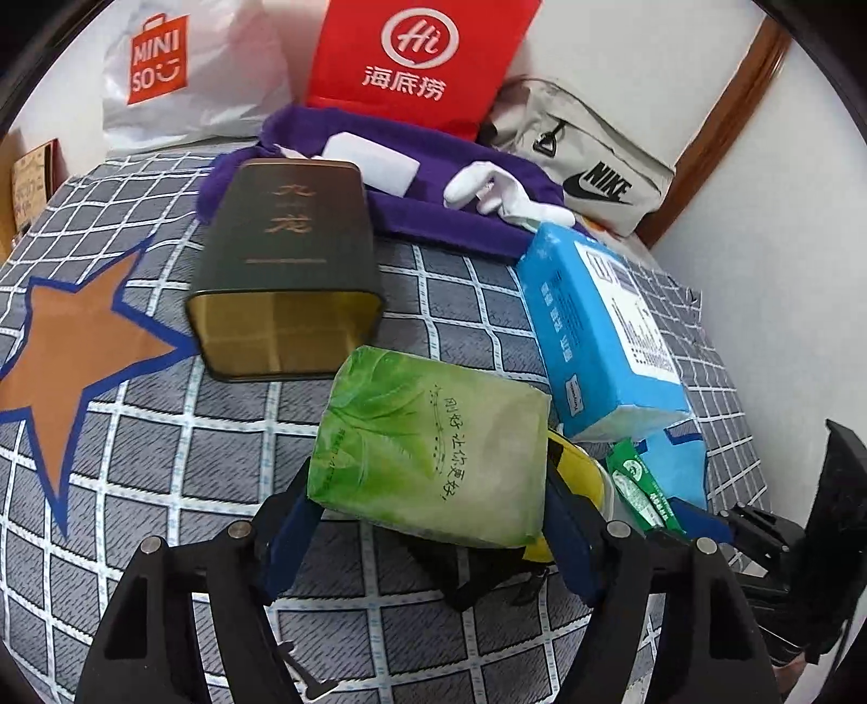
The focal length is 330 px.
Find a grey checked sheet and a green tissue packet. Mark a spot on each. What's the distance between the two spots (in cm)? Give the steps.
Grey checked sheet: at (466, 304), depth ≈ 22.5 cm
Green tissue packet: at (434, 448), depth ≈ 9.4 cm
Offset in the image plane ≈ 7.5 cm
Depth offset = 22.5 − 9.4 = 13.1 cm
Straight-line distance = √(offset in the image plane² + depth offset²) = √(7.5² + 13.1²) = 15.1 cm
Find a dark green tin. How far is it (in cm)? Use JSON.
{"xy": [288, 261], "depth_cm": 11.2}
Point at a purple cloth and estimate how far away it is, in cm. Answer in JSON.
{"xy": [434, 215], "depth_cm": 22.0}
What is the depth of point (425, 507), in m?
0.09
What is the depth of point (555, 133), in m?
0.34
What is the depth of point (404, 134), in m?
0.32
